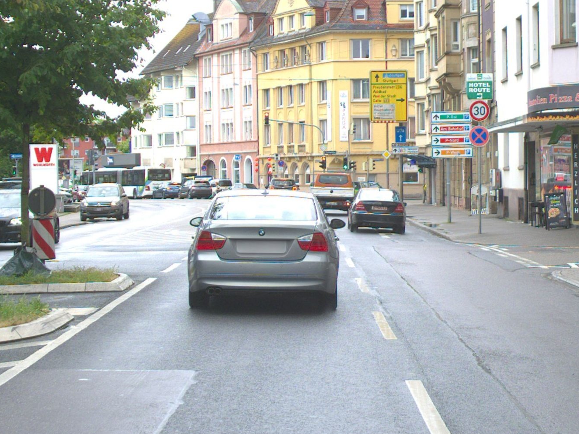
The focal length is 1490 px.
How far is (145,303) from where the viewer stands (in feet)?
58.2

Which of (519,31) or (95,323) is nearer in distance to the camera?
(95,323)

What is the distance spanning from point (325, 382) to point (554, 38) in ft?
121

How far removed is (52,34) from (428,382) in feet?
33.5

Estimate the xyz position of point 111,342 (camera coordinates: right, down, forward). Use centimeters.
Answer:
(-165, 116, 1388)

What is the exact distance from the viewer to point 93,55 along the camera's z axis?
19841 millimetres

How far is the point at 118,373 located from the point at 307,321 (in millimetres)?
4606

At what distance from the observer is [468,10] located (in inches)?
2814

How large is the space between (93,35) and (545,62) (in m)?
30.1

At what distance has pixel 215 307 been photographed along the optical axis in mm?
17013

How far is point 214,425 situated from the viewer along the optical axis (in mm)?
9354

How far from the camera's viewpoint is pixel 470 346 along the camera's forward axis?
45.4ft

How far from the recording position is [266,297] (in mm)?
16752

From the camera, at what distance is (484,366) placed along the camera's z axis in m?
12.5

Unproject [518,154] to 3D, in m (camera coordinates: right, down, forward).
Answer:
(8.64, -2.33, 55.94)

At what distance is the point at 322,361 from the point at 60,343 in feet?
8.60

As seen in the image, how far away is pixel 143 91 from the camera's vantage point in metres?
20.9

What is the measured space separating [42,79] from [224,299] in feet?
15.3

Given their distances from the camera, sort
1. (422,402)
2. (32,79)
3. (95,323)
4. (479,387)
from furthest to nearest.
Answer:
1. (32,79)
2. (95,323)
3. (479,387)
4. (422,402)

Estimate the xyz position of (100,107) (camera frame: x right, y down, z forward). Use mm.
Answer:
(-2714, -1557, 21452)

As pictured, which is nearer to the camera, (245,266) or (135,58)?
(245,266)

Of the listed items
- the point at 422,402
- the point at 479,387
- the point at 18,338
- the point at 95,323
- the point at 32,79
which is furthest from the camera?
the point at 32,79

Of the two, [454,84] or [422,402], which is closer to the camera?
[422,402]
